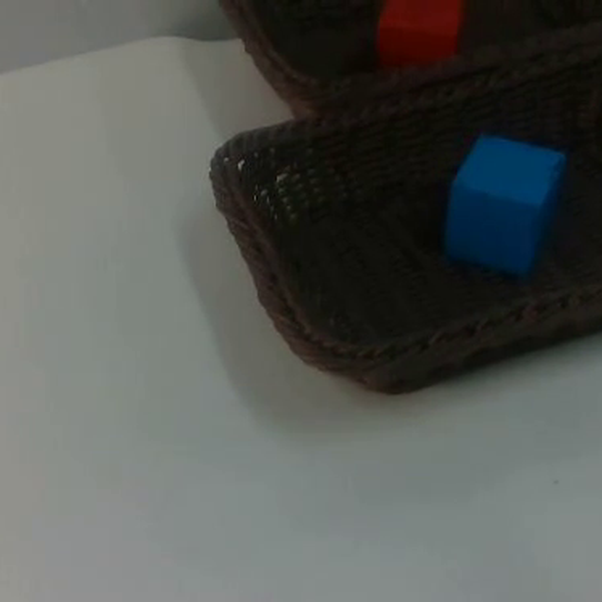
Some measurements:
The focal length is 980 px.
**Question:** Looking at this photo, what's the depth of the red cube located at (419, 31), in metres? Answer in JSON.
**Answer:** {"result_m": 0.612}

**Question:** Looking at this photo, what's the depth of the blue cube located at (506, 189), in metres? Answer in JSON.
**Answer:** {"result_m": 0.516}

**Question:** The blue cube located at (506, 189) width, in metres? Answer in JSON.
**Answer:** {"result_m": 0.054}

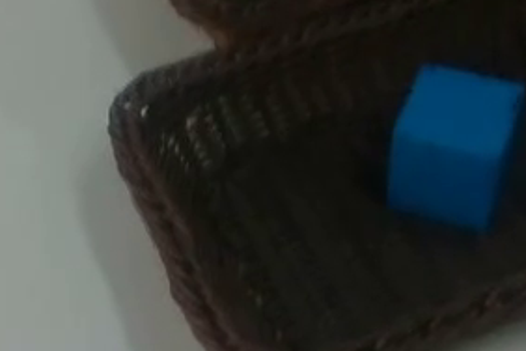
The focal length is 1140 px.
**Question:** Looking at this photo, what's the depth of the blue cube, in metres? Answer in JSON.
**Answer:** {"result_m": 0.509}

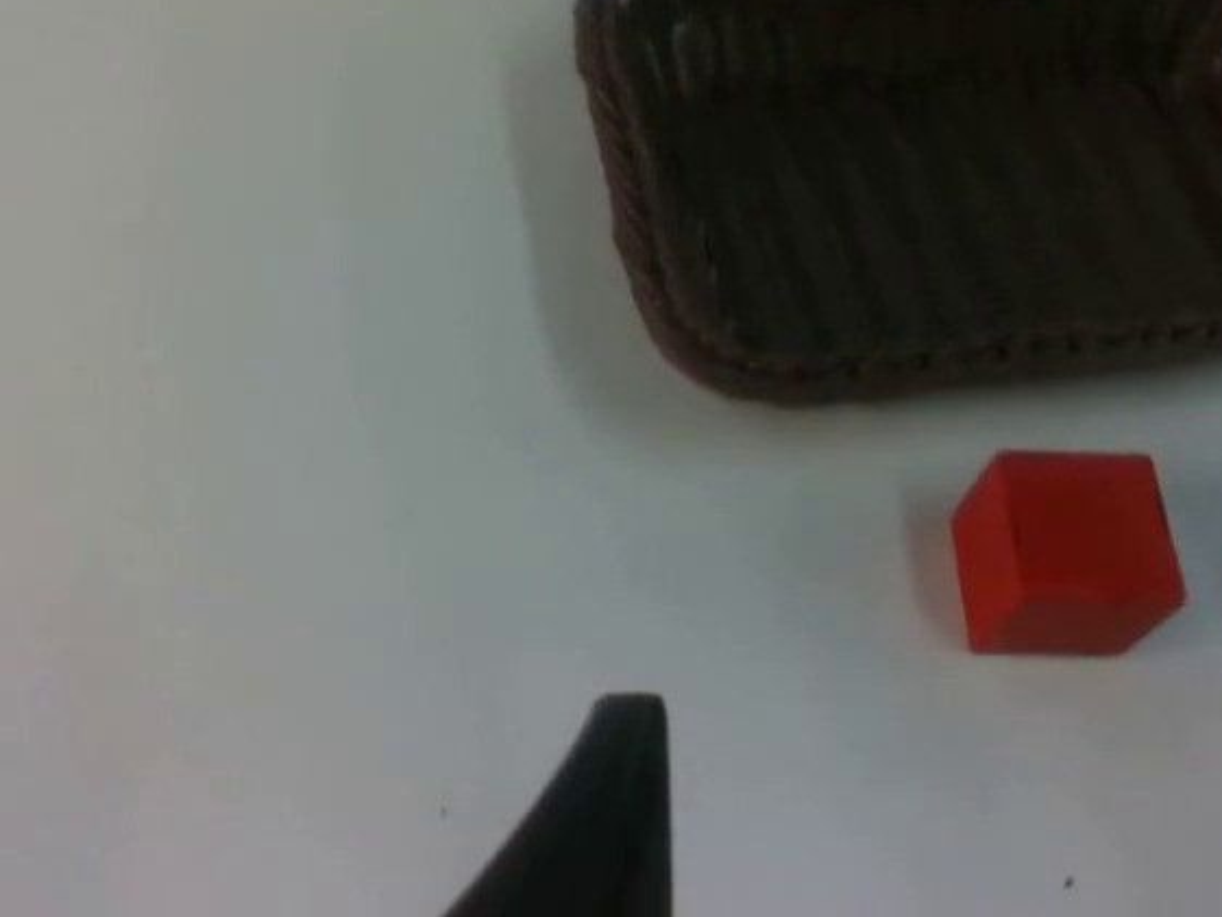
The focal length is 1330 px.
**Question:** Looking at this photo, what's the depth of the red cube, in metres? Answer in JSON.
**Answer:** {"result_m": 0.392}

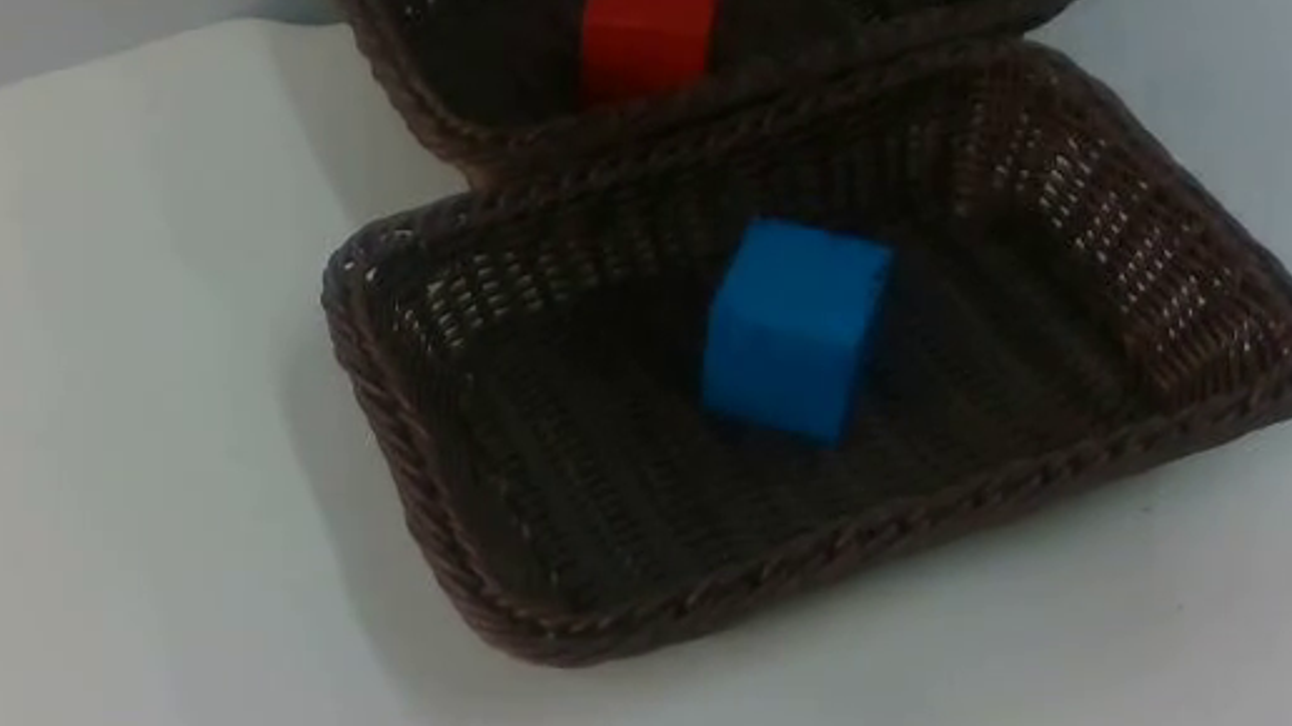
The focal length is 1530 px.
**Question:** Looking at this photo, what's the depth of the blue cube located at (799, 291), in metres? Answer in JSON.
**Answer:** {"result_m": 0.505}

